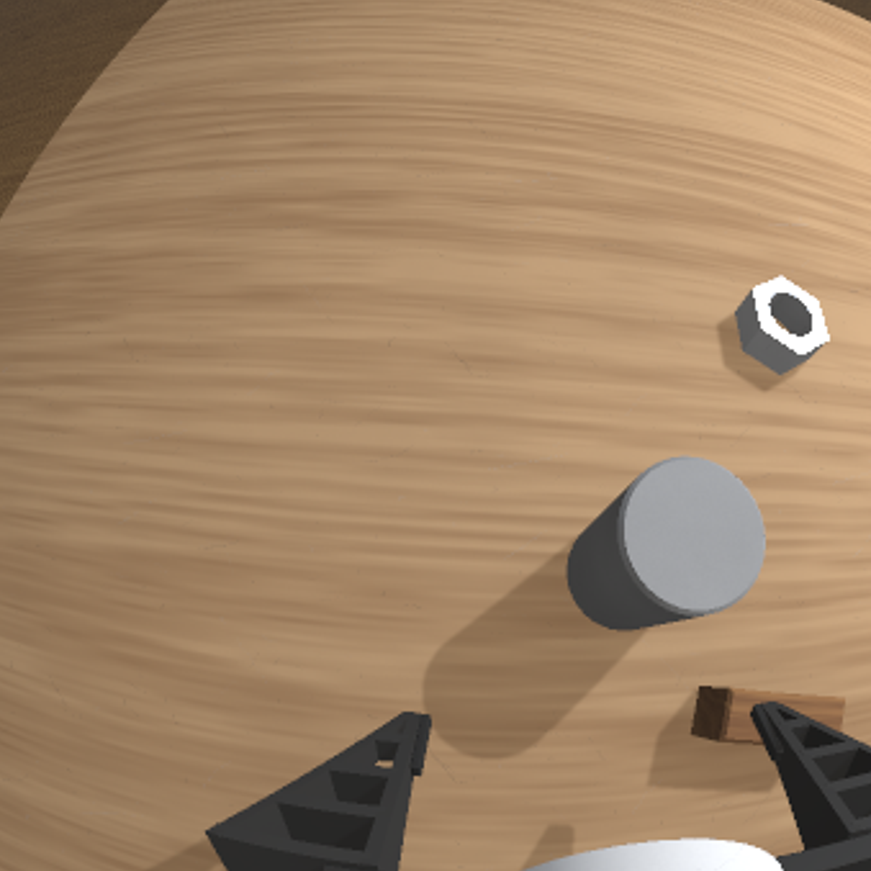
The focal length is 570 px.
> Does the hand's line of travel pass point x=281, y=420 at a distance of 5 cm or less?
nope
> Is the nut leftward or rightward of the gripper? Reply in plain English.
From the hand's current position, the nut is to the right.
> In this image, how far are the gripper's fingertips from the block? Reply in plain English.
Right now, the block is 6.3 cm from the gripper tips.
> Before grasping the cylinder, what lateral and vertical alignment move is needed? Reply in plain English.
To face the cylinder head-on, the hand should translate 1.8 cm to the right and 4.0 cm up.
